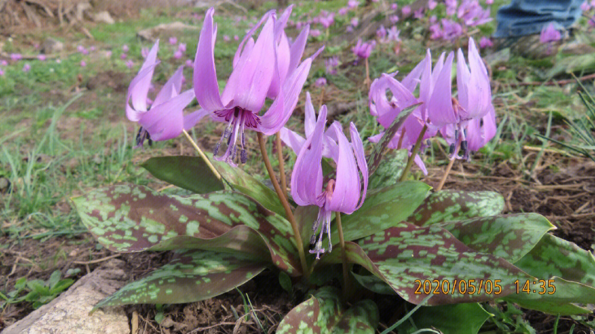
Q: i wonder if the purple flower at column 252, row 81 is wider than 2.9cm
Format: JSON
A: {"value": true}
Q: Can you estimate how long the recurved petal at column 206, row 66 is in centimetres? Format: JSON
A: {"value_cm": 4.3}
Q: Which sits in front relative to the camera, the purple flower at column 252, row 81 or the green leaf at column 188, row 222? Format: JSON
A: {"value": "purple flower"}
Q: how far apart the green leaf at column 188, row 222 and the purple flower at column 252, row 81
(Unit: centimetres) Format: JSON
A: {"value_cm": 11.3}
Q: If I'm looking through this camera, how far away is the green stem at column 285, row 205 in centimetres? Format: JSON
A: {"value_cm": 26.6}
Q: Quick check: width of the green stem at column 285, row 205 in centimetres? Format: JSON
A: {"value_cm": 0.3}
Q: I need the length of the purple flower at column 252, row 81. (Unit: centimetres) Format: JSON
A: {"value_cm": 7.6}
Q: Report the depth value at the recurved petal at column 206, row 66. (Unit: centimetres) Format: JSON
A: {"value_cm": 21.3}
